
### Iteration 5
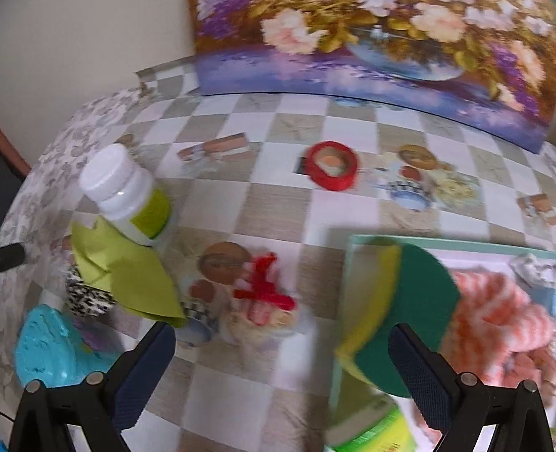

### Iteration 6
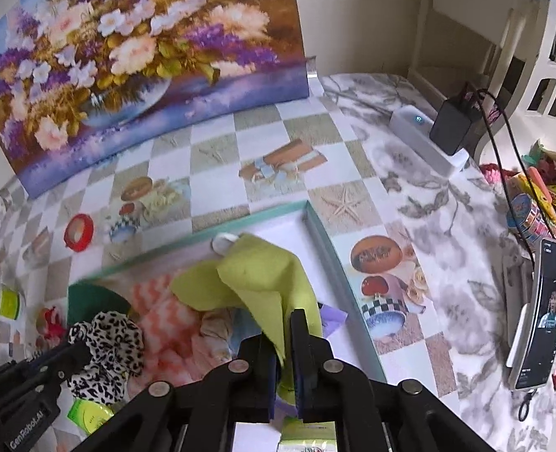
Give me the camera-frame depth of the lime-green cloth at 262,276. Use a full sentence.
The camera's distance to the lime-green cloth at 262,276 comes out to 0.151 metres.
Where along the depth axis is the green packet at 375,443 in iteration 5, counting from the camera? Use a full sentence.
The green packet at 375,443 in iteration 5 appears at a camera distance of 0.102 metres.
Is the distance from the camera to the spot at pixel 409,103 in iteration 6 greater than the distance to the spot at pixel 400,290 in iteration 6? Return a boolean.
True
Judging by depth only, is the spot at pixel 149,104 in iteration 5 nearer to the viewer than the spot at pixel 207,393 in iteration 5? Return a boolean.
False
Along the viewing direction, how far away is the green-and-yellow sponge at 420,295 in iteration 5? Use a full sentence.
The range from the camera to the green-and-yellow sponge at 420,295 in iteration 5 is 0.142 metres.
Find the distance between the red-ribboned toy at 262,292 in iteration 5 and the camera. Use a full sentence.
Seen from the camera, the red-ribboned toy at 262,292 in iteration 5 lies at a depth of 0.185 metres.
